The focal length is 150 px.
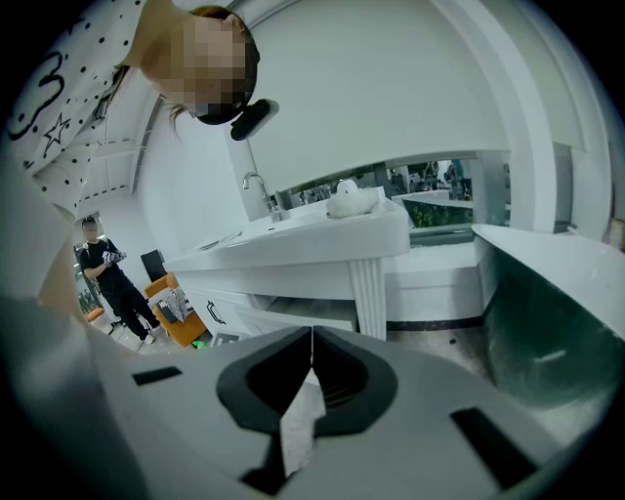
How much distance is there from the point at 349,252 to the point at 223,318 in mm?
598

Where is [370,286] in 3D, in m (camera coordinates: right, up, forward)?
(0.085, -0.057, 0.206)

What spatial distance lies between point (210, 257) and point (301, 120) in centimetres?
88.7

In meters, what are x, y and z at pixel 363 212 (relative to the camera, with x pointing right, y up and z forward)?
(0.113, 0.081, 0.315)

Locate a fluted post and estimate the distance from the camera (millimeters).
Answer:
(368, 293), 212 millimeters

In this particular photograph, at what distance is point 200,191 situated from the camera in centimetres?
101.5

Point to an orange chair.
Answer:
(183, 331)

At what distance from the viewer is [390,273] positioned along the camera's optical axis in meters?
0.68

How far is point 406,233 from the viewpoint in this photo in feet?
0.44

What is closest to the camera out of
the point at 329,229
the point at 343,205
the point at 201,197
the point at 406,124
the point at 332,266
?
the point at 329,229

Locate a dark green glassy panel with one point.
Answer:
(547, 333)

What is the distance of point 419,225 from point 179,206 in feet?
8.30

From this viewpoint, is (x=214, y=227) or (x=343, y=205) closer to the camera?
(x=343, y=205)

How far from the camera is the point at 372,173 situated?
2.502ft

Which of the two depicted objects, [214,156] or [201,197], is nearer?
[214,156]

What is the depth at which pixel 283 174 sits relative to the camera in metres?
0.89

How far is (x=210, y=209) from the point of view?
1.04 m

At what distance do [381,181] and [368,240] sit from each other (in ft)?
2.47

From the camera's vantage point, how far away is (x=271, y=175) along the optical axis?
3.005 ft

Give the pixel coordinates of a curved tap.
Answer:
(265, 193)

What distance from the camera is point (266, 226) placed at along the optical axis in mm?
777
